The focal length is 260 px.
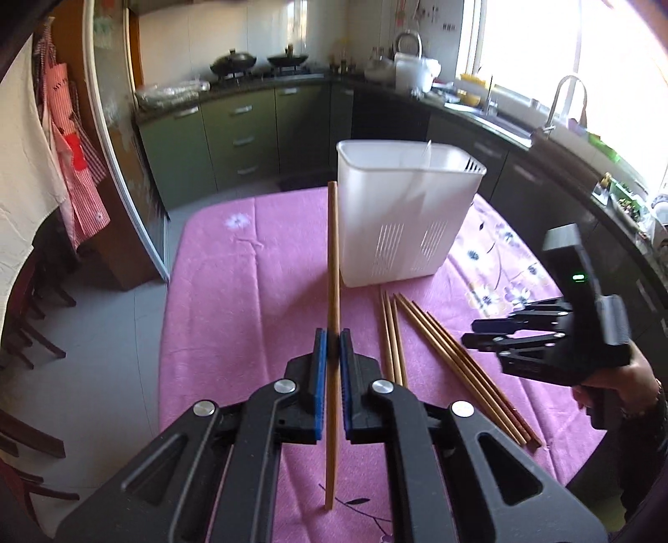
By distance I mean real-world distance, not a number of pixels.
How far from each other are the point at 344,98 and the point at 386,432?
173.3 centimetres

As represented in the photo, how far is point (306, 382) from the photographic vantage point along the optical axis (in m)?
0.084

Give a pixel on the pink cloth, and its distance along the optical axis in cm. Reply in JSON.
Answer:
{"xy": [234, 293], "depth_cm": 29.8}

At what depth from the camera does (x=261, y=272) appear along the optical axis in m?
0.321

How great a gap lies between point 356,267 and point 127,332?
131.1 centimetres

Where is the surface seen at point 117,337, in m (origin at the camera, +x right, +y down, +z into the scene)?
(-1.096, 0.324, 0.950)

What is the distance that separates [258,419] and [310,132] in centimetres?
188.1

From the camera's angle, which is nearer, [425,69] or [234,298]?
[234,298]

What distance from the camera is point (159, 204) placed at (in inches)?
56.23

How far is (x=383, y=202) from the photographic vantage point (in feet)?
0.706

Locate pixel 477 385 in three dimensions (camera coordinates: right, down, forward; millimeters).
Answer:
(155, 118, 222)

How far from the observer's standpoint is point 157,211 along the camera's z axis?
1338mm

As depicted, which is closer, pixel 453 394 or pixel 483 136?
pixel 453 394

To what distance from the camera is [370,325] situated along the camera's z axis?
0.903 feet

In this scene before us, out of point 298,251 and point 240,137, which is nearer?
point 298,251

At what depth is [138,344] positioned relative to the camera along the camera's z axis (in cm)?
94.8

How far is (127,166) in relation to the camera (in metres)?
0.858

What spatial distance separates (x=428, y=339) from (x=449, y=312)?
52 millimetres
